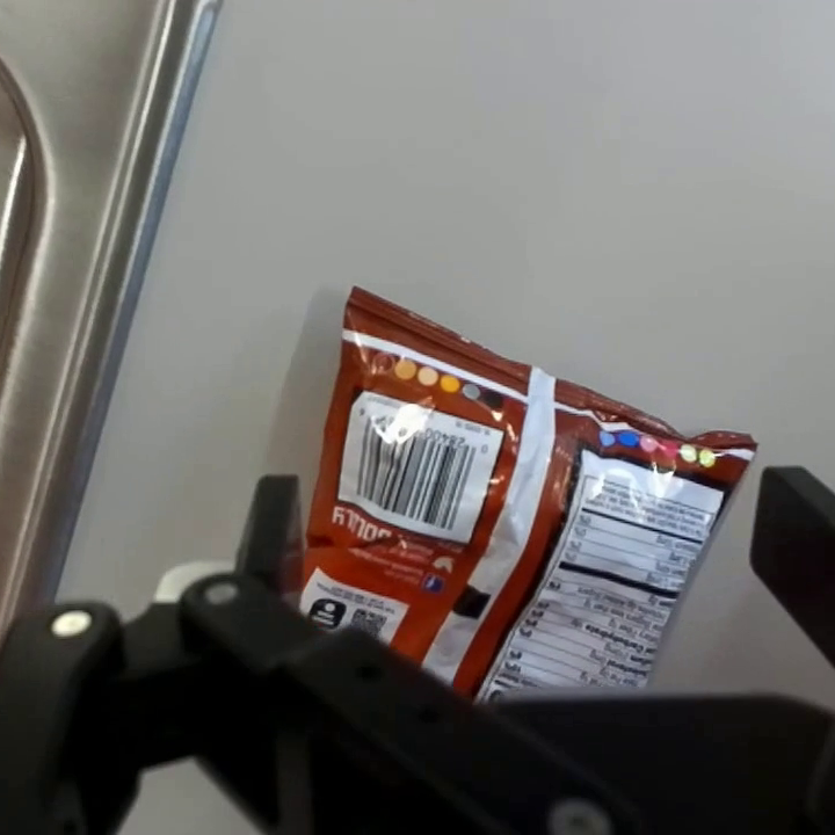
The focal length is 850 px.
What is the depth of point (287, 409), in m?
0.263
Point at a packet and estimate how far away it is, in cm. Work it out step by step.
Location: (517, 506)
Edge pixels: (321, 456), (678, 592)
Size in the image = sqrt((678 - 321)**2 + (592 - 456)**2) = 382 px
True size ~ 11.3 cm
Depth = focal length * true size / size in the image = 850 * 11.3 / 382 = 25.1 cm
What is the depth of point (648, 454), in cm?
24.6
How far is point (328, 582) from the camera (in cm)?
25.2
